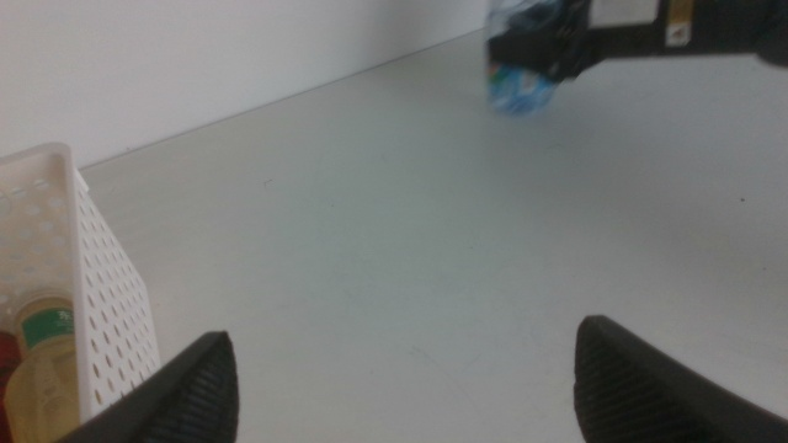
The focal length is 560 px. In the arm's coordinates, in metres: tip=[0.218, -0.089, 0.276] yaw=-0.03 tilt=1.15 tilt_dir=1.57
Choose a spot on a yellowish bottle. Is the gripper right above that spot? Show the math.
Yellowish bottle: pixel (44, 368)
Going straight down, the gripper lands: below the image
Error right in the image ≈ -0.249 m
Error up in the image ≈ 0.128 m
Image right, in the arm's axes = (cos(yaw), sin(yaw)) = (cos(-0.03), sin(-0.03)) = (1.000, -0.030)
Image up, in the arm's axes = (-sin(yaw), cos(yaw)) = (0.030, 1.000)
Move = error right · image right + error up · image up = -0.249 · (1.000, -0.030) + 0.128 · (0.030, 1.000) = (-0.245, 0.135) m
Goal = tip + move = (0.218, -0.089) + (-0.245, 0.135) = (-0.027, 0.046) m
Length of the move = √((-0.245)² + 0.135²) = 0.280 m
Lined up (within 0.02 m)? 0.280 ≥ 0.02, so no
